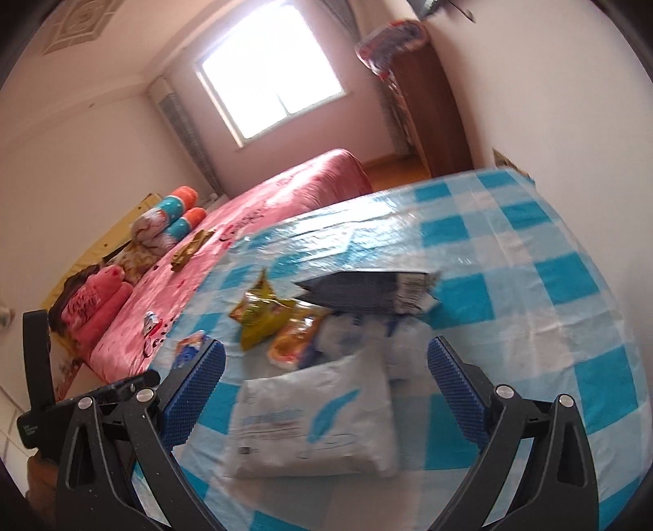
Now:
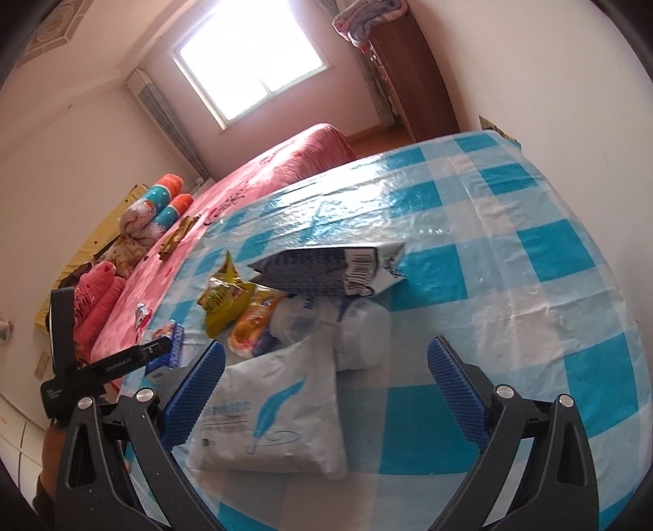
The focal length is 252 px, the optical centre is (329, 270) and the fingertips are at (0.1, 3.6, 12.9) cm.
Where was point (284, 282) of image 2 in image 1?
[335, 301]
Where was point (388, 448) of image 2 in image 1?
[432, 447]
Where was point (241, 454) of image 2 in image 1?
[292, 460]
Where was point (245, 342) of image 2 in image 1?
[289, 355]
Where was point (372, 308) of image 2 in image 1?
[419, 326]
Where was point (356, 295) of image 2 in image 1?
[407, 313]
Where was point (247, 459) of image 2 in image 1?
[298, 464]
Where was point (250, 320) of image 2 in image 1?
[292, 335]
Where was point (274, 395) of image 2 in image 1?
[330, 402]
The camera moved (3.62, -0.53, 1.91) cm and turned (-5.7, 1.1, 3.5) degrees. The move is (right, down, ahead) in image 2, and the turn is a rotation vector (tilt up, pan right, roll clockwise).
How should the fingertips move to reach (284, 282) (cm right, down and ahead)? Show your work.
Match in image 1: (335, 301)
Lens distortion: small
Corrected for the turn = (335, 301) rotated by (5.7, -1.1, -3.5) degrees = (331, 276)
Disparity in x = 331 - 284 = 47 px
Pixels from centre = 331 - 329 = 2 px
Depth = (focal length × move right - pixels from centre × move ahead) / disparity = (252 × 3.62 - 2 × 1.91) / 47 = (912.24 - 3.82) / 47 = 908.42 / 47 = 19.3 cm
Right of the camera = (x - centre x) × depth / focal length = (284 - 329) × 19.3 / 252 = -3.4 cm
Down from the camera = (y - centre y) × depth / focal length = (282 - 270) × 19.3 / 252 = 0.9 cm
From the fingertips = (right, down, depth) - fingertips = (-3.4, 0.9, 19.3) - (0.1, 3.6, 12.9) = (-3.5, -2.7, 6.4) cm
Would closing now pinch that exact spot? no
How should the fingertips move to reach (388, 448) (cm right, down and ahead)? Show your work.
Match in image 1: (432, 447)
Lens distortion: too large to triangulate
Depth by eye ≈ 11.3 cm
Right of the camera ≈ 3.3 cm
Down from the camera ≈ 10.0 cm
From the fingertips = (right, down, depth) - fingertips = (3.3, 10.0, 11.3) - (0.1, 3.6, 12.9) = (3.2, 6.4, -1.6) cm
Would closing now pinch that exact spot? no
